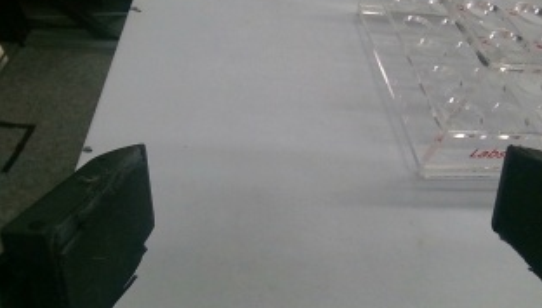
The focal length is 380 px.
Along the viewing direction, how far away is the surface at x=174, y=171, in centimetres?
around 17.5 cm
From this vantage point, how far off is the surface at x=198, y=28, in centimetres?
around 25.1 cm
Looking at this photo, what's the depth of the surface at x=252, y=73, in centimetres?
around 22.6 cm
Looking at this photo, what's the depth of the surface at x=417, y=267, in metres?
around 0.157 m
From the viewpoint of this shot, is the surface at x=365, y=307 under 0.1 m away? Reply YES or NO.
NO
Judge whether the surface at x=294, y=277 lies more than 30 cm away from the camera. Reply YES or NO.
NO
